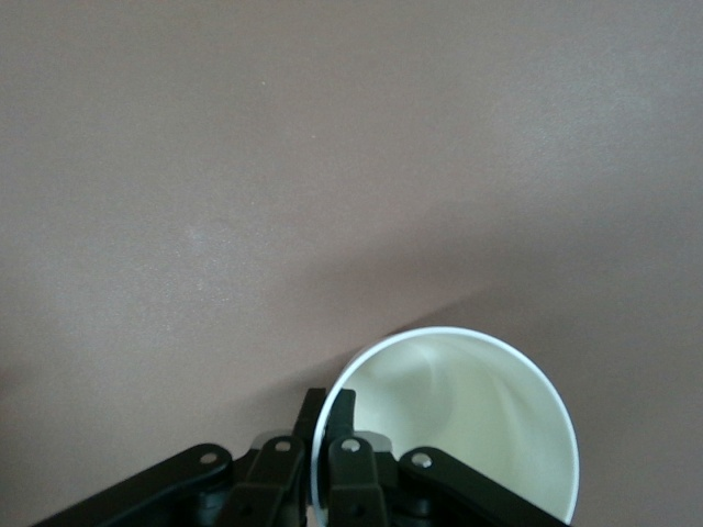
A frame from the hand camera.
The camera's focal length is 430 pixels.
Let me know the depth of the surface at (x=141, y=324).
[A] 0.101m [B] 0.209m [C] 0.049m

B

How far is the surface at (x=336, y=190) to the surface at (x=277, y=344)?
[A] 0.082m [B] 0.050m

A

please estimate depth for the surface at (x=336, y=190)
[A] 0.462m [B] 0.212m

B

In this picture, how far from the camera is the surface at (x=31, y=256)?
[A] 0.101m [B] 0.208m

B

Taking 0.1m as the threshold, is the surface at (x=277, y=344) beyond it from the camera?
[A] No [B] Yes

B

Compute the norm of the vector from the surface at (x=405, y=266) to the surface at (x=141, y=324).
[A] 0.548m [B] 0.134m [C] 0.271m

B

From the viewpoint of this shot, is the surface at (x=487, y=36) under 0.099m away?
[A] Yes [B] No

B

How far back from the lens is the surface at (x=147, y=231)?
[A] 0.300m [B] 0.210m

B

